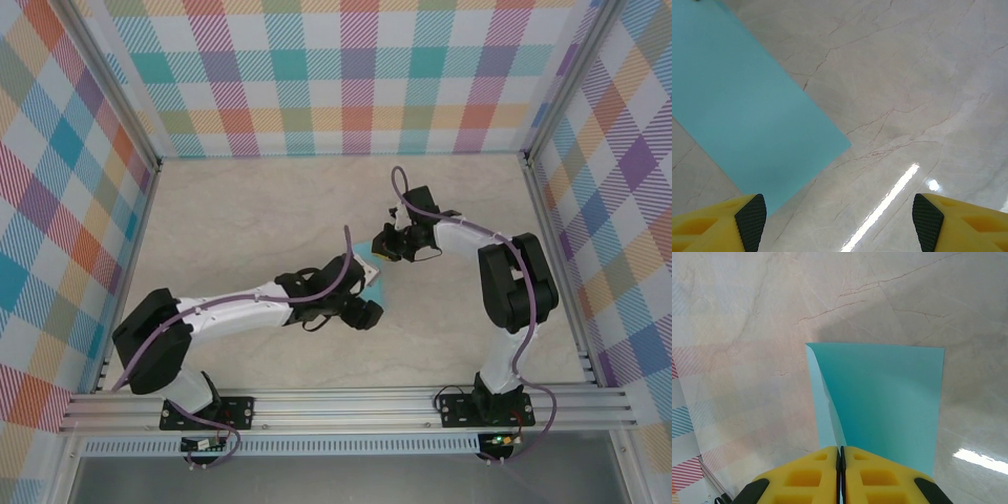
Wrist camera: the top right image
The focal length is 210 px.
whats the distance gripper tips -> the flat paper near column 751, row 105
5.0 inches
